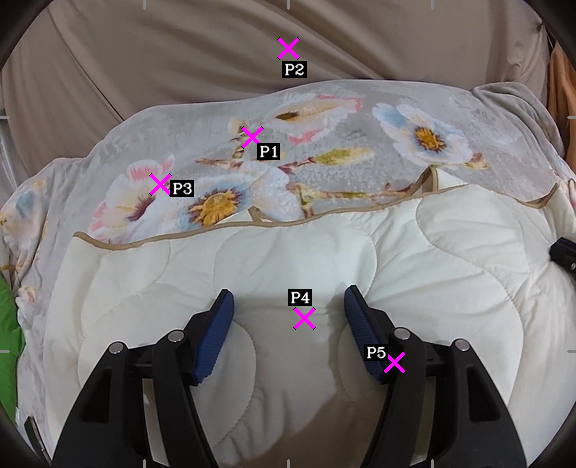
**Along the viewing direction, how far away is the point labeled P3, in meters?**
Close to 0.294 m.

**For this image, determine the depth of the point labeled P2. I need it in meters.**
About 0.316 m.

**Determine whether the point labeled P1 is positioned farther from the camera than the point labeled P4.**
yes

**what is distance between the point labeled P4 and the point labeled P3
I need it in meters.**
They're about 0.297 m apart.

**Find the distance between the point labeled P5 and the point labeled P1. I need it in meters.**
It comes to 0.325 m.

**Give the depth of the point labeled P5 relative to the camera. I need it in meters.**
About 0.063 m from the camera.

